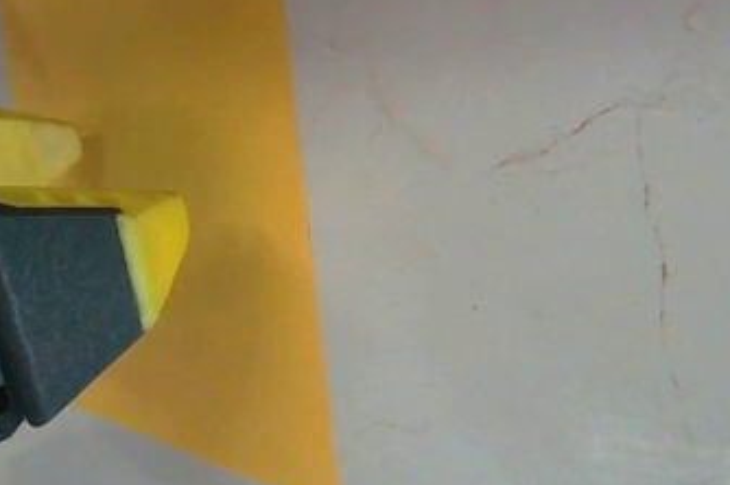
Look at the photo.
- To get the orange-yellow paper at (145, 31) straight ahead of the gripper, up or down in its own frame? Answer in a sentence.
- For pointing at the orange-yellow paper at (145, 31), the required vertical shift in the end effector's frame is down.
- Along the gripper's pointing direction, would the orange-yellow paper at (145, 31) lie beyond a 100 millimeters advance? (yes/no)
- Yes
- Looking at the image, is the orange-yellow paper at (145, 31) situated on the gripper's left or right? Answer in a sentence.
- In this image, the orange-yellow paper at (145, 31) sits on the gripper's left.
